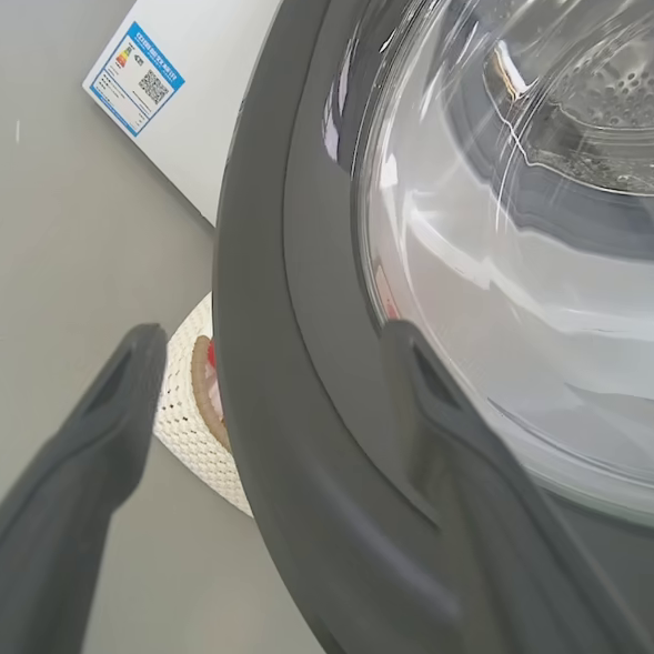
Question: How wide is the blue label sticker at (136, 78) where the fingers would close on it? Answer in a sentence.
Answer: The width of the blue label sticker at (136, 78) is 2.8 inches.

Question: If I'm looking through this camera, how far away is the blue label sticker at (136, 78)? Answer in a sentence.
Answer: The depth at the blue label sticker at (136, 78) is 21.4 inches.

